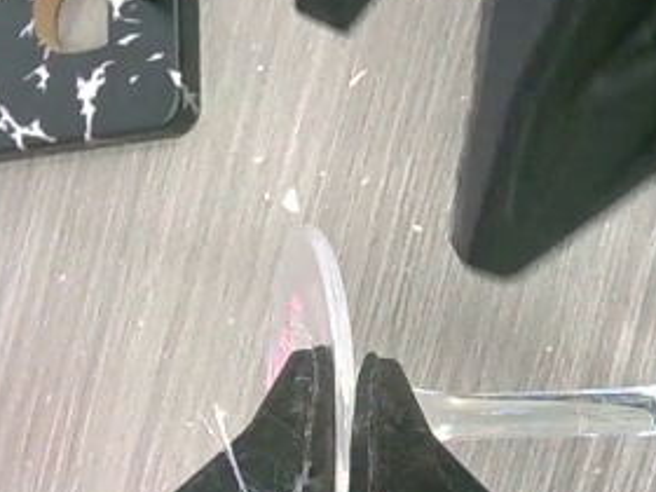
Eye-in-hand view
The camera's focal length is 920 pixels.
What is the distance between the spot at (324, 212) and the spot at (596, 371), measured point to point, in cm?
=> Estimated: 14.0 cm.
is the spot at (596, 371) further away than 21 cm from cam
Answer yes or no.
=> Yes
Give an estimate of the distance between the spot at (247, 179) and the spot at (441, 359). Answer in cm.
=> That's roughly 12.7 cm.
